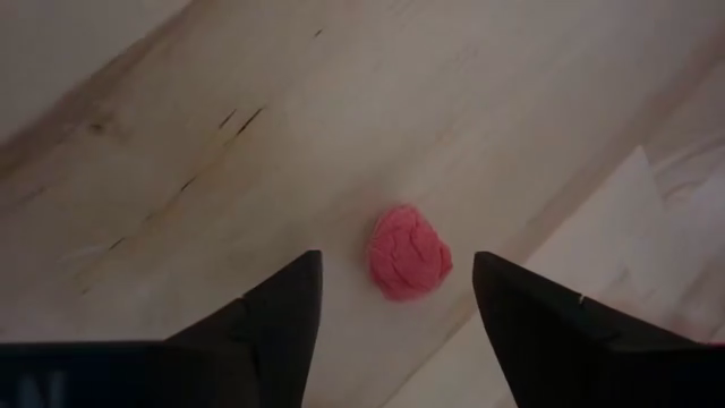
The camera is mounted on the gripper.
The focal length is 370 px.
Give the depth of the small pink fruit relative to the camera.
approx. 4.8 inches
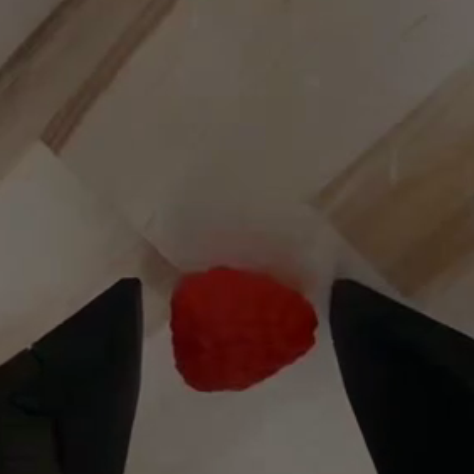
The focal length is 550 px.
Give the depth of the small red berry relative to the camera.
approx. 3.8 inches
